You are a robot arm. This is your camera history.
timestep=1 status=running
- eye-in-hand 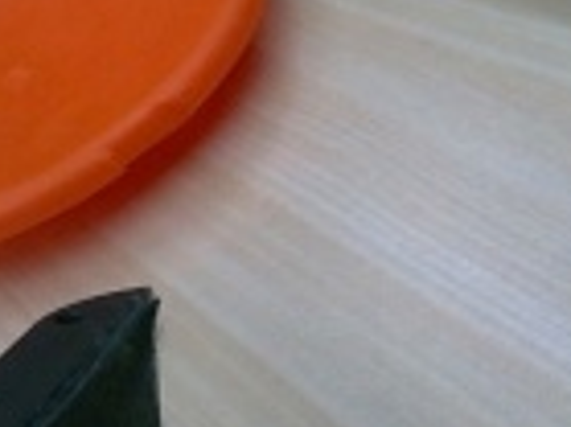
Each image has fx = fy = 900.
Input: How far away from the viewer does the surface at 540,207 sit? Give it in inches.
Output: 6.5 inches.
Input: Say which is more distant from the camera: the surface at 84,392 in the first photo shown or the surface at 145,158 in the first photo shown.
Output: The surface at 145,158 in the first photo shown.
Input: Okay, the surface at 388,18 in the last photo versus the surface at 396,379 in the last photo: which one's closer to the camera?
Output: The surface at 396,379 in the last photo.
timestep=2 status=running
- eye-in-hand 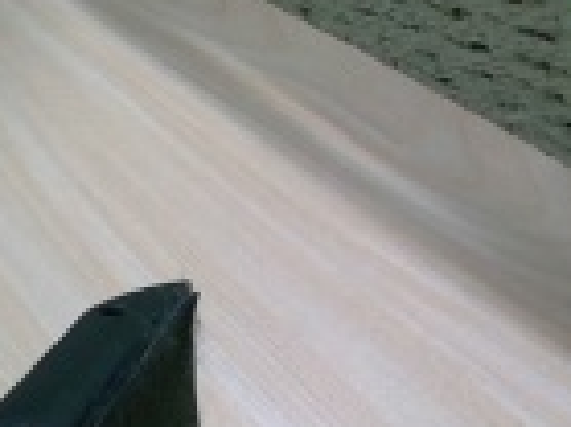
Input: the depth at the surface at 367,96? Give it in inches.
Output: 11.5 inches.
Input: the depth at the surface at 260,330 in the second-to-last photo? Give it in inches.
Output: 6.8 inches.
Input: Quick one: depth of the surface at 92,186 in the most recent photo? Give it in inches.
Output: 13.6 inches.
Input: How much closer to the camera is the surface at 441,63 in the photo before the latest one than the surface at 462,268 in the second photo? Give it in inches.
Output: 1.7 inches.
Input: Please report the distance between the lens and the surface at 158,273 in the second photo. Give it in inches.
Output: 12.0 inches.
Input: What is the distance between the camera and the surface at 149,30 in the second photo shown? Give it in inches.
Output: 14.7 inches.
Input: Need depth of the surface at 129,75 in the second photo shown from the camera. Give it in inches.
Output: 14.4 inches.
